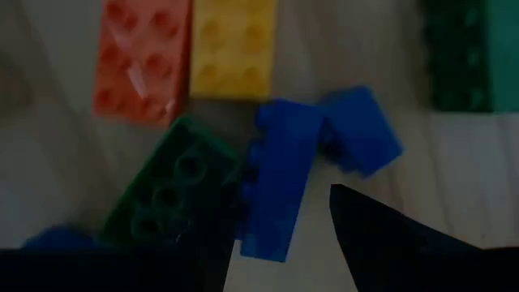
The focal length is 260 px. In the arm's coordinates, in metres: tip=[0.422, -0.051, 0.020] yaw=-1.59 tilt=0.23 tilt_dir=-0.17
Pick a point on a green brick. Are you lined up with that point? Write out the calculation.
Green brick: pixel (174, 190)
Going straight down, the gripper lands at: (287, 192)
Gap right in the picture ~ -0.048 m
Gap up in the picture ~ 0.000 m
Picture right, in the arm's axes = (cos(yaw), sin(yaw)) = (cos(-1.59), sin(-1.59)) = (-0.019, -1.000)
Picture up, in the arm's axes = (-sin(yaw), cos(yaw)) = (1.000, -0.019)
Move = gap right * picture right + gap up * picture up = -0.048 * (-0.019, -1.000) + 0.000 * (1.000, -0.019) = (0.001, 0.048) m
New position = tip + move = (0.422, -0.051) + (0.001, 0.048) = (0.423, -0.003) m
Distance to move = sqrt(0.001**2 + 0.048**2) = 0.048 m
Lined up (within 0.02 m)? 0.048 >= 0.02, so no
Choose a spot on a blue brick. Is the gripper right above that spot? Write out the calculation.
Blue brick: pixel (280, 182)
Going straight down, the gripper lands at: (287, 192)
Gap right in the picture ~ -0.004 m
Gap up in the picture ~ 0.005 m
Picture right, in the arm's axes = (cos(yaw), sin(yaw)) = (cos(-1.59), sin(-1.59)) = (-0.019, -1.000)
Picture up, in the arm's axes = (-sin(yaw), cos(yaw)) = (1.000, -0.019)
Move = gap right * picture right + gap up * picture up = -0.004 * (-0.019, -1.000) + 0.005 * (1.000, -0.019) = (0.005, 0.004) m
New position = tip + move = (0.422, -0.051) + (0.005, 0.004) = (0.427, -0.047) m
Distance to move = sqrt(0.005**2 + 0.004**2) = 0.006 m
Lined up (within 0.02 m)? 0.006 < 0.02, so yes
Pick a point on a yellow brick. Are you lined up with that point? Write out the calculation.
Yellow brick: pixel (231, 45)
Going straight down, the gripper lands at: (287, 192)
Gap right in the picture ~ -0.023 m
Gap up in the picture ~ 0.060 m
Picture right, in the arm's axes = (cos(yaw), sin(yaw)) = (cos(-1.59), sin(-1.59)) = (-0.019, -1.000)
Picture up, in the arm's axes = (-sin(yaw), cos(yaw)) = (1.000, -0.019)
Move = gap right * picture right + gap up * picture up = -0.023 * (-0.019, -1.000) + 0.060 * (1.000, -0.019) = (0.060, 0.022) m
New position = tip + move = (0.422, -0.051) + (0.060, 0.022) = (0.482, -0.029) m
Distance to move = sqrt(0.060**2 + 0.022**2) = 0.064 m
Lined up (within 0.02 m)? 0.064 >= 0.02, so no
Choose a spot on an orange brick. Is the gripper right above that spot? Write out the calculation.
Orange brick: pixel (142, 61)
Going straight down, the gripper lands at: (287, 192)
Gap right in the picture ~ -0.058 m
Gap up in the picture ~ 0.052 m
Picture right, in the arm's axes = (cos(yaw), sin(yaw)) = (cos(-1.59), sin(-1.59)) = (-0.019, -1.000)
Picture up, in the arm's axes = (-sin(yaw), cos(yaw)) = (1.000, -0.019)
Move = gap right * picture right + gap up * picture up = -0.058 * (-0.019, -1.000) + 0.052 * (1.000, -0.019) = (0.053, 0.057) m
New position = tip + move = (0.422, -0.051) + (0.053, 0.057) = (0.475, 0.006) m
Distance to move = sqrt(0.053**2 + 0.057**2) = 0.078 m
Lined up (within 0.02 m)? 0.078 >= 0.02, so no
